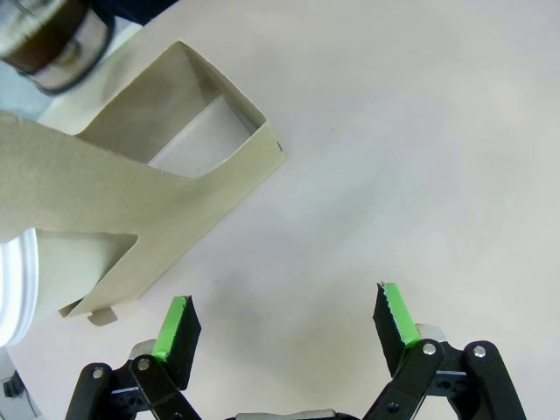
Estimate the camera's range to the surface at x=455, y=230. No need to be exact. -> 223mm.
how far away is the surface at x=312, y=143 from the camera in this shot
No need to be exact. -> 245mm.
How far apart are the surface at x=312, y=143 and the surface at x=150, y=277 in real space, point to point? No need to be exact. -> 168mm.
Between the surface at x=389, y=251 and the surface at x=455, y=230, how far is it? No need to be exact. -> 57mm.
